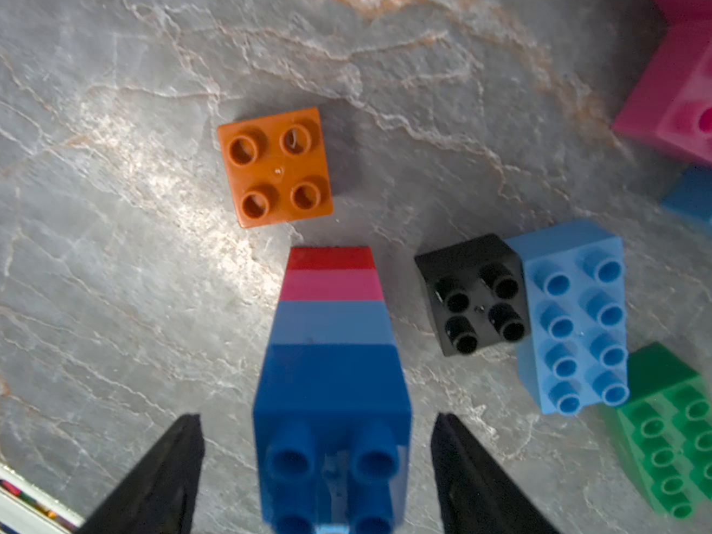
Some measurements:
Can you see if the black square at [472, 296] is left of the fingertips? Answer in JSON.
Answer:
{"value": false}
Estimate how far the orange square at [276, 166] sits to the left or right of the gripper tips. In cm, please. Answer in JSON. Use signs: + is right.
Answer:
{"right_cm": -1.3}
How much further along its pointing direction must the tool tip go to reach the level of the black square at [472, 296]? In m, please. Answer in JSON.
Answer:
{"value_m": 0.042}
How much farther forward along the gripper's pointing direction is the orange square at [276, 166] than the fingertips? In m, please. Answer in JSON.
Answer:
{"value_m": 0.046}
